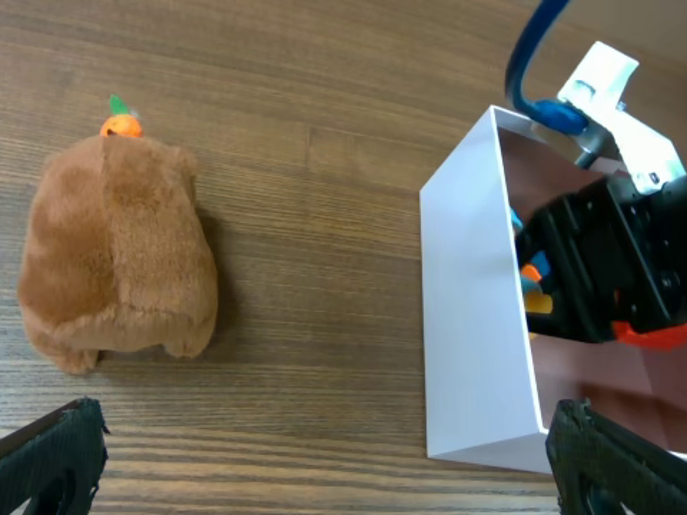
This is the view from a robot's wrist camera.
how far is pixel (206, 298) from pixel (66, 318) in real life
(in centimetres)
Around 5.3 centimetres
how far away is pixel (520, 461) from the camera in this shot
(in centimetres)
Around 24.5 centimetres
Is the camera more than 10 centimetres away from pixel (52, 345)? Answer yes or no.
Yes
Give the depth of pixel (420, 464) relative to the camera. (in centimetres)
Around 25.5 centimetres
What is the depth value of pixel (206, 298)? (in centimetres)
Around 19.5 centimetres
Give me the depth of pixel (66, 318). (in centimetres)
Around 17.4 centimetres
